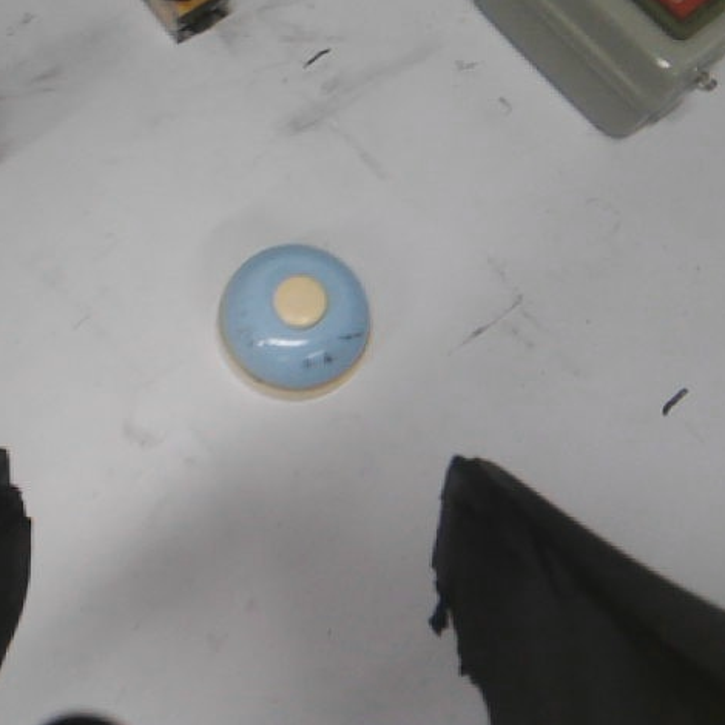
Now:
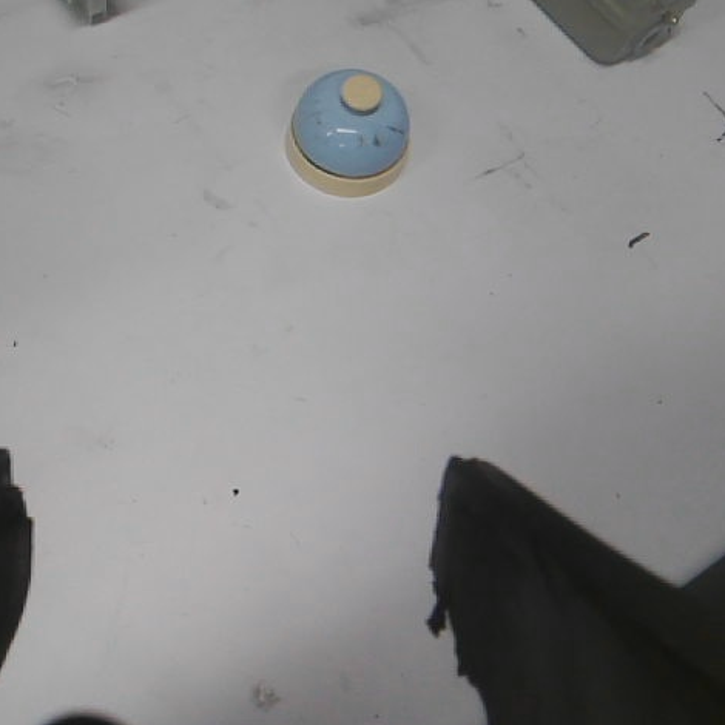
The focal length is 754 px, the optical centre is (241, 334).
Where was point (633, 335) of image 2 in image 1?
[673, 546]
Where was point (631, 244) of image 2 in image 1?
[666, 409]
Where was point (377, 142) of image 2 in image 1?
[328, 359]
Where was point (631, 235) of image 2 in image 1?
[666, 396]
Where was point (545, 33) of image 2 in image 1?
[537, 99]
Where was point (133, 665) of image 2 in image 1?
out of view
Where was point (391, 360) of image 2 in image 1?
[377, 635]
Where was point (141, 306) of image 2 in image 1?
[61, 612]
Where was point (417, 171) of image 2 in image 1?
[386, 347]
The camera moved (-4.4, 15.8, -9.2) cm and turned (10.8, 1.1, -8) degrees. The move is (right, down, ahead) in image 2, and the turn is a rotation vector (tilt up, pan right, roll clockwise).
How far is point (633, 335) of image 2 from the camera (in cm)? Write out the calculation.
In image 1: (673, 546)
Lens distortion: small
Without the rotation = (673, 546) rotated by (-10.8, -1.1, 8) degrees = (643, 770)
Shift in y = 770 - 335 = 435 px
Pixels from centre = 770 - 334 = 436 px
Depth = (focal length · move down - pixels from centre · move ahead) / shift = (754 · 15.8 - 436 · (-9.2)) / 435 = (11913.2 - (-4011.2)) / 435 = 15924.4 / 435 = 36.6 cm
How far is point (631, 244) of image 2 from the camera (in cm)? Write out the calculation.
In image 1: (666, 409)
Lens distortion: small
Without the rotation = (666, 409) rotated by (-10.8, -1.1, 8) degrees = (641, 616)
Shift in y = 616 - 244 = 372 px
Pixels from centre = 616 - 334 = 282 px
Depth = (focal length · move down - pixels from centre · move ahead) / shift = (754 · 15.8 - 282 · (-9.2)) / 372 = (11913.2 - (-2594.4)) / 372 = 14507.6 / 372 = 39.0 cm
